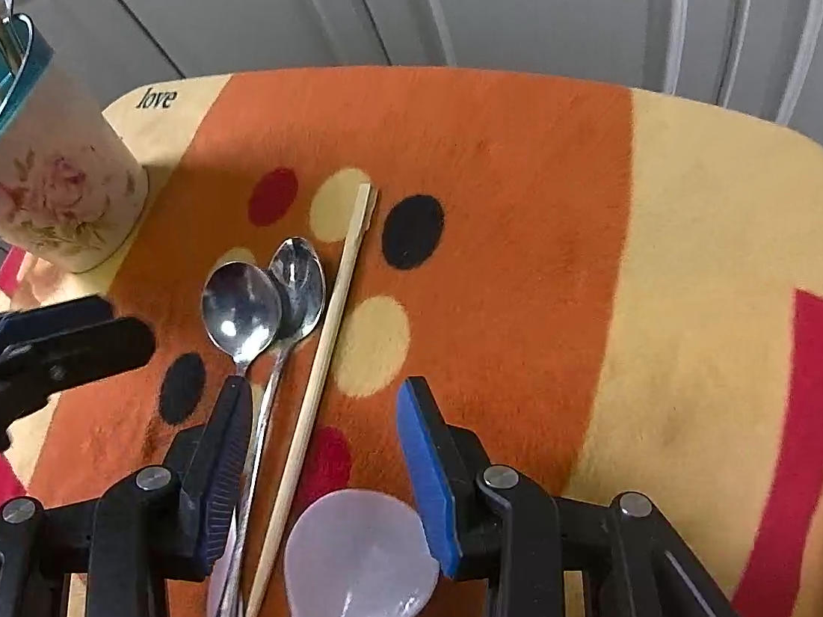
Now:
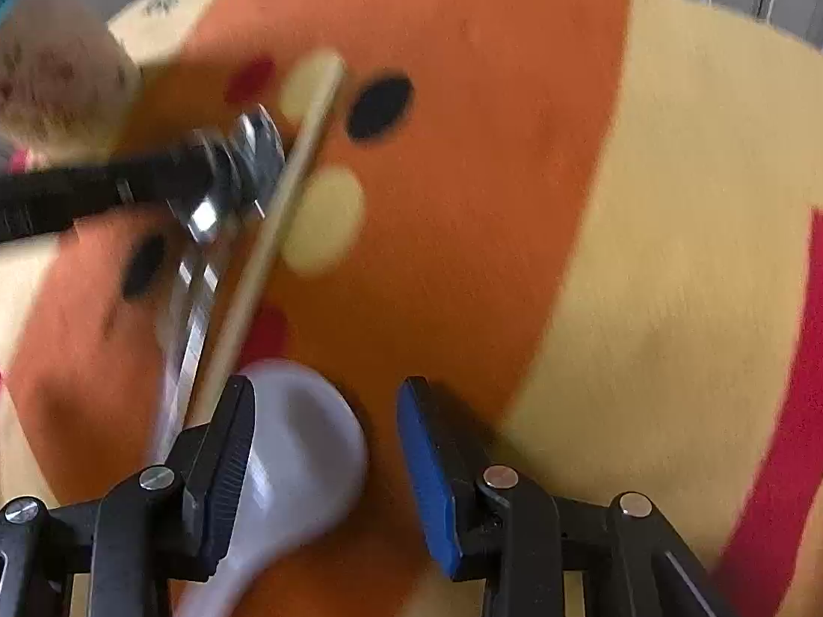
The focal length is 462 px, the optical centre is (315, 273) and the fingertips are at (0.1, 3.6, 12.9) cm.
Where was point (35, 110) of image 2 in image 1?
[46, 218]
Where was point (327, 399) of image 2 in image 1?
[394, 513]
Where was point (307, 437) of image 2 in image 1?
[380, 551]
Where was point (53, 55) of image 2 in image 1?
[65, 160]
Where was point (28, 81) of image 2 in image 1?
[39, 187]
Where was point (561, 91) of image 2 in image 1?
[579, 209]
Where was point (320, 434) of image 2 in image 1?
[390, 544]
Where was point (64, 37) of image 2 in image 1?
[76, 141]
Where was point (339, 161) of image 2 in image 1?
[380, 287]
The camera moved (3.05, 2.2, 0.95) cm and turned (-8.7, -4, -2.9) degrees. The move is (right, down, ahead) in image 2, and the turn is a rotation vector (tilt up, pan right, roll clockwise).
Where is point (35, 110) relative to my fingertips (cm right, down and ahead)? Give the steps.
Same point in image 1: (46, 218)
Lens distortion: too large to triangulate
Estimated depth ~ 22.3 cm
Right of the camera ~ -16.5 cm
Down from the camera ~ -9.6 cm
From the fingertips = (right, down, depth) - fingertips = (-16.5, -9.6, 22.3) - (0.1, 3.6, 12.9) = (-16.6, -13.2, 9.4) cm
Between the fingers? no
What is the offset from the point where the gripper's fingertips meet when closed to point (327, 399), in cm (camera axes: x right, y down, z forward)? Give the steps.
Same point in image 1: (394, 513)
Lens distortion: too large to triangulate
Estimated depth ~ 13.8 cm
Right of the camera = (x - centre x) * depth / focal length = (327 - 315) * 13.8 / 462 = 0.4 cm
Down from the camera = (y - centre y) * depth / focal length = (399 - 273) * 13.8 / 462 = 3.8 cm
From the fingertips = (right, down, depth) - fingertips = (0.4, 3.8, 13.8) - (0.1, 3.6, 12.9) = (0.3, 0.2, 0.9) cm
Between the fingers? maybe
